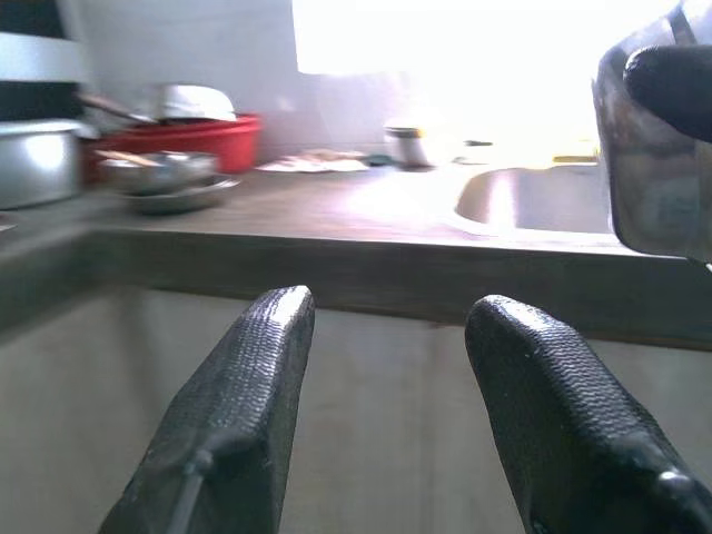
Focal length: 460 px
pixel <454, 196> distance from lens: 628 mm
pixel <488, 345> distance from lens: 92 mm
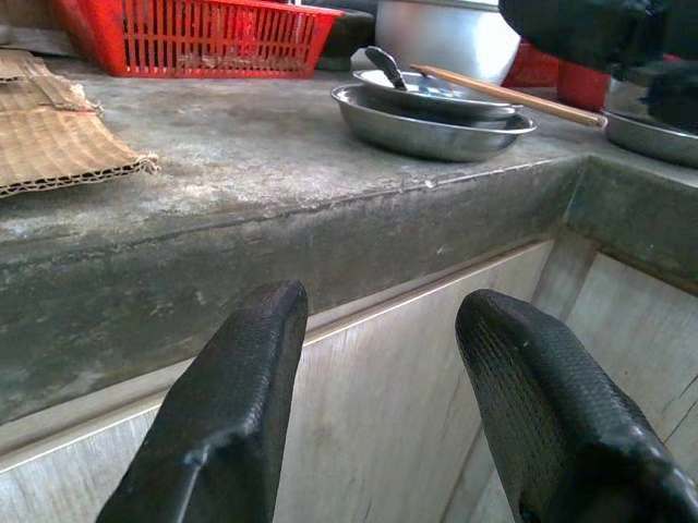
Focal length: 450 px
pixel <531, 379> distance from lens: 67 mm
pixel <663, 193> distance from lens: 379 mm
